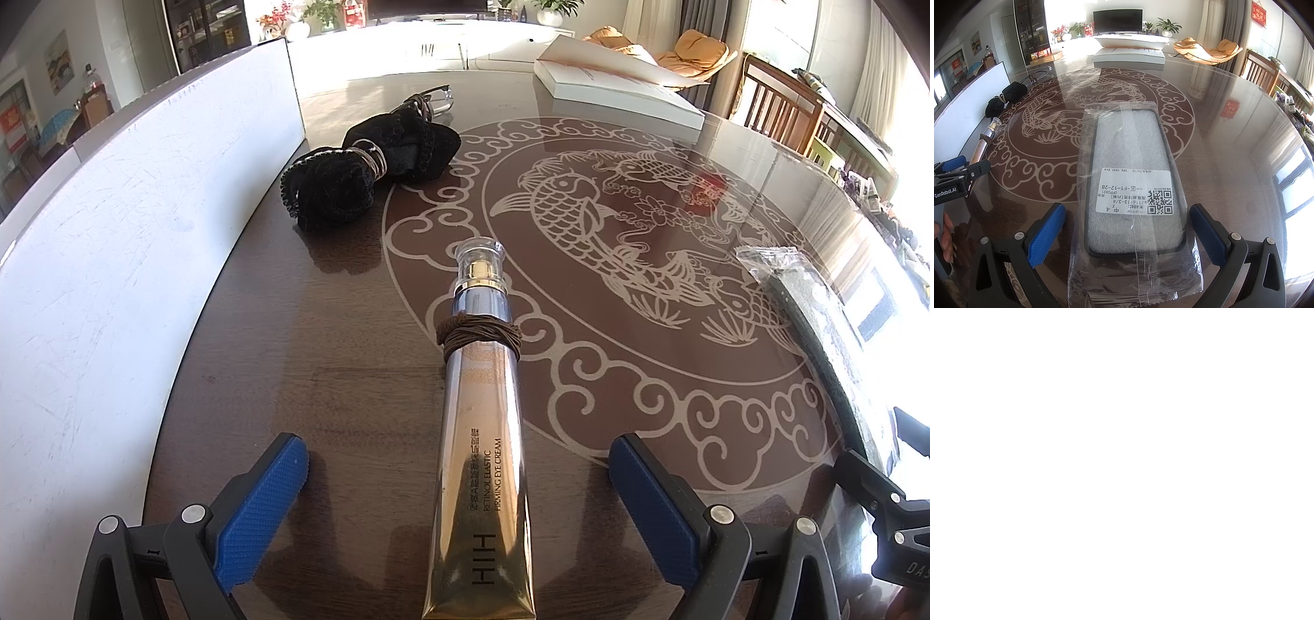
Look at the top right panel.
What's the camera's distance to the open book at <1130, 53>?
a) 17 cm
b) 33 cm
b

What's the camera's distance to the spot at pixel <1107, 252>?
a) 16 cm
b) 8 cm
b

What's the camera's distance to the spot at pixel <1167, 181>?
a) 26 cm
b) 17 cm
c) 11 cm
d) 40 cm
c

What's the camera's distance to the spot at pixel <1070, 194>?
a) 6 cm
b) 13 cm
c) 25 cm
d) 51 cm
b

